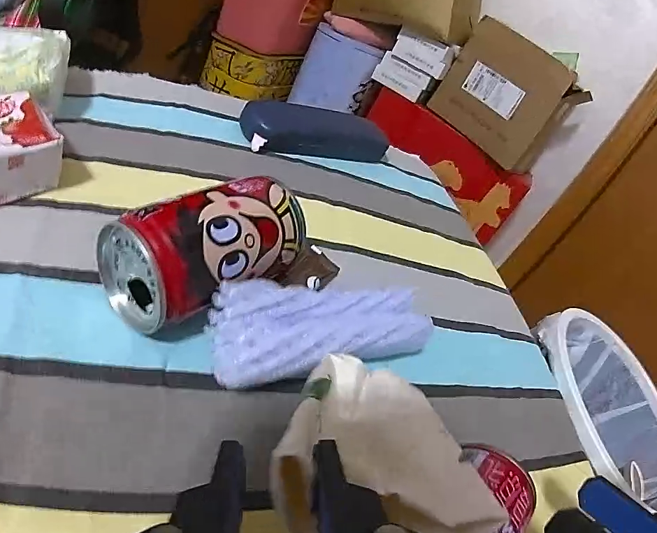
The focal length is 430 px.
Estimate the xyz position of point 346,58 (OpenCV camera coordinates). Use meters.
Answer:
(0.050, -0.478, 0.900)

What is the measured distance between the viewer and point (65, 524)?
98 mm

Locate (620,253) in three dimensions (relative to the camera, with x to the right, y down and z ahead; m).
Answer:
(0.716, -0.064, 0.881)

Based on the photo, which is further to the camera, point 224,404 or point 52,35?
point 52,35

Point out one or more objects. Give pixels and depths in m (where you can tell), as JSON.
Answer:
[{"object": "strawberry carton", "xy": [9, 153], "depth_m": 0.164}, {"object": "cartoon can", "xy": [205, 251], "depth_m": 0.156}, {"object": "dark blue case", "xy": [313, 132], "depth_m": 0.346}, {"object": "pale blue foam net", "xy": [323, 334]}, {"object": "red milk can", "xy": [513, 506]}, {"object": "crumpled cream paper", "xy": [386, 432]}]

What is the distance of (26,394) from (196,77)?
1.066 metres

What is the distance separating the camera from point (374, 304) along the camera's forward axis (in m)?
0.207

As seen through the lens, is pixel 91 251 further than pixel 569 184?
No

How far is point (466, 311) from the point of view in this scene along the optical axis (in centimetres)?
29.3

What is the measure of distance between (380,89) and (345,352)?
88.2 cm

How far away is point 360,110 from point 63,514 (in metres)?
1.008

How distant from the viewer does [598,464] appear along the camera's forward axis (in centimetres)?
24.8

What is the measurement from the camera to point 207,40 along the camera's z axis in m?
0.947

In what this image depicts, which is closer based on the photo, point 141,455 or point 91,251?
point 141,455

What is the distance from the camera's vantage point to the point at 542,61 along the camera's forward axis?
70.8 centimetres

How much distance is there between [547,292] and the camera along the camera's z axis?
1019 mm

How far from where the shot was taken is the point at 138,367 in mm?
153

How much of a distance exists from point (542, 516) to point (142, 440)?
21.2 cm
